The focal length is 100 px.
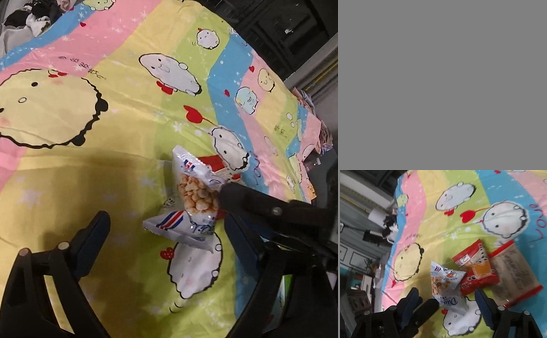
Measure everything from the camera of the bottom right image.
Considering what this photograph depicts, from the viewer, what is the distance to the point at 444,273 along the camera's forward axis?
139 mm

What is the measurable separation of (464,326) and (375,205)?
1409mm

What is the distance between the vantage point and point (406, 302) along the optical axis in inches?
3.04

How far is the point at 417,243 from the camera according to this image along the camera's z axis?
292 mm

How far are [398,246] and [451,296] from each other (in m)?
0.32

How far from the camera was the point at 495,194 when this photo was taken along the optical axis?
19.4 cm

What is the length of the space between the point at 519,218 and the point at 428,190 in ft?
1.26

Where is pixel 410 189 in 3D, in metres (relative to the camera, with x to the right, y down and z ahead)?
(-0.164, -0.329, 0.390)

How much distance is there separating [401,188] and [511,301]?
609mm

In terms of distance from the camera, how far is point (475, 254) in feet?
0.48

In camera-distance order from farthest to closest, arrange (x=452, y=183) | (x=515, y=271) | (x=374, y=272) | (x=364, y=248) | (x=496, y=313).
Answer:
(x=374, y=272) > (x=364, y=248) > (x=452, y=183) > (x=515, y=271) > (x=496, y=313)

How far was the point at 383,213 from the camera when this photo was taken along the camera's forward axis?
832 mm

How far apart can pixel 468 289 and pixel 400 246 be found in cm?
31.5

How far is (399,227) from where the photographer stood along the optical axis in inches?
17.29

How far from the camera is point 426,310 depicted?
0.10 meters

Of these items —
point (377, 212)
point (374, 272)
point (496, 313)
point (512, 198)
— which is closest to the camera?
point (496, 313)

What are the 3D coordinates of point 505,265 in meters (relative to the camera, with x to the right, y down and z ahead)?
(0.085, 0.014, 0.114)

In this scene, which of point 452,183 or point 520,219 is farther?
point 452,183

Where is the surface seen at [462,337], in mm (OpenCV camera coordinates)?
(29, 135, 111)

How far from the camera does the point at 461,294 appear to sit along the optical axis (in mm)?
136

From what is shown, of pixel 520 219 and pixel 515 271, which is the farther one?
pixel 520 219

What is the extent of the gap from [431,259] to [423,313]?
0.481ft

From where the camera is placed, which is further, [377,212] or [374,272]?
[374,272]
